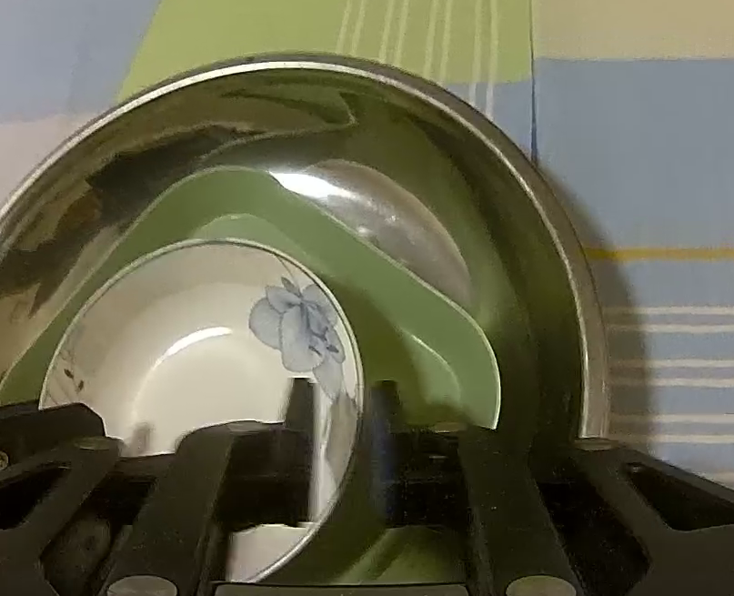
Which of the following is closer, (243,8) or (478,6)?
(478,6)

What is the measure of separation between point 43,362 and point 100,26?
183mm

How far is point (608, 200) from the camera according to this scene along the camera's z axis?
0.610ft

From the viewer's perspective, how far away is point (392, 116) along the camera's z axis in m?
0.190

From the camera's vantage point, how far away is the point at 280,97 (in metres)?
0.208

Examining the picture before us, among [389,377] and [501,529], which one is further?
[389,377]

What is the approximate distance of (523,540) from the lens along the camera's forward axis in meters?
0.070

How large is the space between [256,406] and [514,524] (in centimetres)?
12.7

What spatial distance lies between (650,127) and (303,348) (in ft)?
0.404

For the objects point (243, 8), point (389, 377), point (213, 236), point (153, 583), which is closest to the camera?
point (153, 583)

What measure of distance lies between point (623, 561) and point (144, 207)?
0.640ft

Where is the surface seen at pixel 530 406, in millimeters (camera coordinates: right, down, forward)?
(39, 26, 157)

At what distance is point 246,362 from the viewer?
19.6 centimetres

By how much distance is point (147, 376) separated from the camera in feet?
0.669

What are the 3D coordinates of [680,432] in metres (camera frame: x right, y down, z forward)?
(0.079, 0.035, 0.156)

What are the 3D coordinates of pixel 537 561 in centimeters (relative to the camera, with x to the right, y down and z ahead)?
(1.8, 2.8, 6.6)

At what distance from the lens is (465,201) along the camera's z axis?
6.96 inches

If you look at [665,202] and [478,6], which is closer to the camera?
[665,202]

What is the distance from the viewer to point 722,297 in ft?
0.539

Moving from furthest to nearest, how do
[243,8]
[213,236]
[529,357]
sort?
[243,8] → [213,236] → [529,357]

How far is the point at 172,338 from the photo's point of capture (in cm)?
20.5

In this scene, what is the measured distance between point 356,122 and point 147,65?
0.134m

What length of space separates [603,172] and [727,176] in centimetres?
3.8
